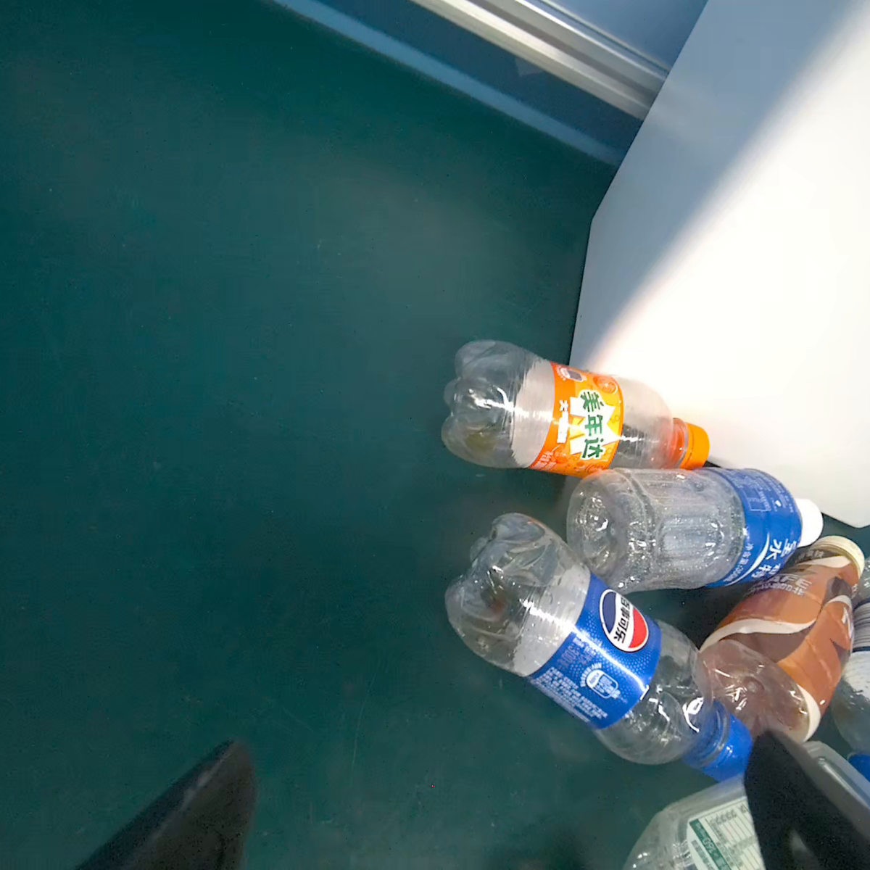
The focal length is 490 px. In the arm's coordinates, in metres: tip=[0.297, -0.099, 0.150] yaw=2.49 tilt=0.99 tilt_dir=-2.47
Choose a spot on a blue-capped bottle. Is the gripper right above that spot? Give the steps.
Blue-capped bottle: pixel (536, 614)
Where the gripper would land: (381, 739)
Gap right in the picture ≈ 0.048 m
Gap up in the picture ≈ 0.041 m
Picture right, in the arm's axes = (cos(yaw), sin(yaw)) = (cos(2.49), sin(2.49)) = (-0.795, 0.606)
Picture up, in the arm's axes = (-sin(yaw), cos(yaw)) = (-0.606, -0.795)
Move = gap right · picture right + gap up · picture up = 0.048 · (-0.795, 0.606) + 0.041 · (-0.606, -0.795) = (-0.063, -0.004) m
Target = tip + move = (0.297, -0.099) + (-0.063, -0.004) = (0.234, -0.103) m
Distance to move = √((-0.063)² + (-0.004)²) = 0.063 m
Lined up (within 0.02 m)? 0.063 ≥ 0.02, so no
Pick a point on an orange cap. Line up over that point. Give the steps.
Orange cap: pixel (695, 451)
Where the gripper would land: (381, 739)
Gap right in the picture ≈ 0.157 m
Gap up in the picture ≈ 0.135 m
Picture right, in the arm's axes = (cos(yaw), sin(yaw)) = (cos(2.49), sin(2.49)) = (-0.795, 0.606)
Picture up, in the arm's axes = (-sin(yaw), cos(yaw)) = (-0.606, -0.795)
Move = gap right · picture right + gap up · picture up = 0.157 · (-0.795, 0.606) + 0.135 · (-0.606, -0.795) = (-0.207, -0.012) m
Target = tip + move = (0.297, -0.099) + (-0.207, -0.012) = (0.090, -0.111) m
Distance to move = √((-0.207)² + (-0.012)²) = 0.207 m
Lined up before moving (within 0.02 m)? 0.207 ≥ 0.02, so no
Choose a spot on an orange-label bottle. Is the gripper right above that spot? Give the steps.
Orange-label bottle: pixel (589, 406)
Where the gripper would land: (381, 739)
Gap right in the picture ≈ 0.080 m
Gap up in the picture ≈ 0.138 m
Picture right, in the arm's axes = (cos(yaw), sin(yaw)) = (cos(2.49), sin(2.49)) = (-0.795, 0.606)
Picture up, in the arm's axes = (-sin(yaw), cos(yaw)) = (-0.606, -0.795)
Move = gap right · picture right + gap up · picture up = 0.080 · (-0.795, 0.606) + 0.138 · (-0.606, -0.795) = (-0.147, -0.061) m
Target = tip + move = (0.297, -0.099) + (-0.147, -0.061) = (0.150, -0.160) m
Distance to move = √((-0.147)² + (-0.061)²) = 0.159 m
Lined up (within 0.02 m)? 0.159 ≥ 0.02, so no
